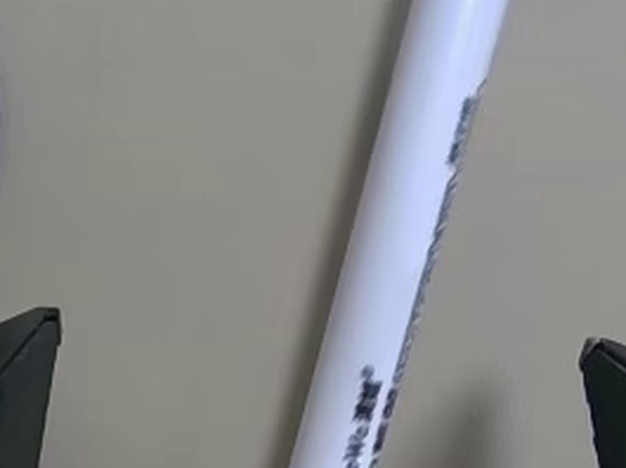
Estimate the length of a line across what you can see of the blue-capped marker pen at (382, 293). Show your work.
Physical size ~ 1.4 cm
Endpoints: (338, 282), (422, 304)
Apparent size = sqrt((422 - 338)**2 + (304 - 282)**2) = 87 px
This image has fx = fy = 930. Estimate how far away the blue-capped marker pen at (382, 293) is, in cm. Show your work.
Distance from the camera = focal length * physical size / apparent size = 930 * 1.4 / 87 = 15.0 cm
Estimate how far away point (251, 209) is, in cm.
16.3
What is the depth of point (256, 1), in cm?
16.2
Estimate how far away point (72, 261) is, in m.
0.17
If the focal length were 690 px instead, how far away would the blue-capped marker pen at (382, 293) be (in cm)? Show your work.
Distance from the camera = focal length * physical size / apparent size = 690 * 1.4 / 87 = 11.1 cm
